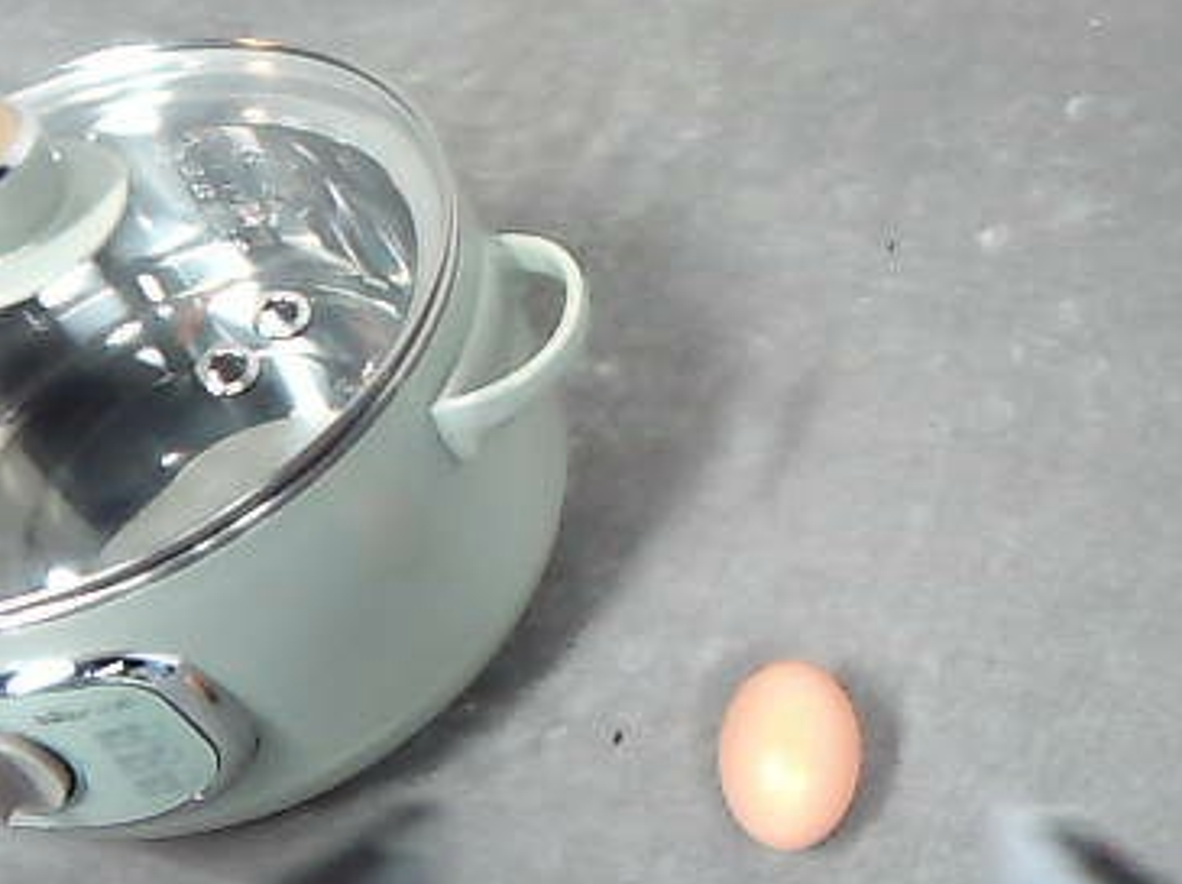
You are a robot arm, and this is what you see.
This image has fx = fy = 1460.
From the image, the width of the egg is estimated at 0.044 m.
